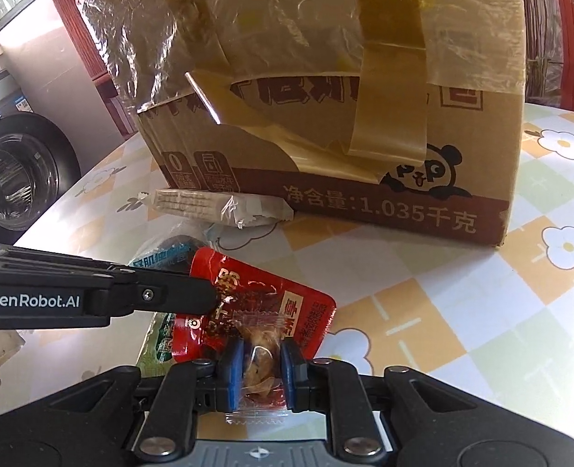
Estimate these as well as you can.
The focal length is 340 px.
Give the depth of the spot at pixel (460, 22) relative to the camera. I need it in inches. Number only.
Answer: 4.4
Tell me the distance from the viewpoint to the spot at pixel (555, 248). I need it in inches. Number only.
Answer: 6.5
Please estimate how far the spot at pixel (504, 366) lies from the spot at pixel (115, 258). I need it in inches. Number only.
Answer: 11.6
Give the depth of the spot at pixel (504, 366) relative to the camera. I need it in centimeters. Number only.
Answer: 13.0
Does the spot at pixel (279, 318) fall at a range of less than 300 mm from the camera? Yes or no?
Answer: yes
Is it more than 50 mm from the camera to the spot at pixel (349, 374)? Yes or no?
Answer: yes
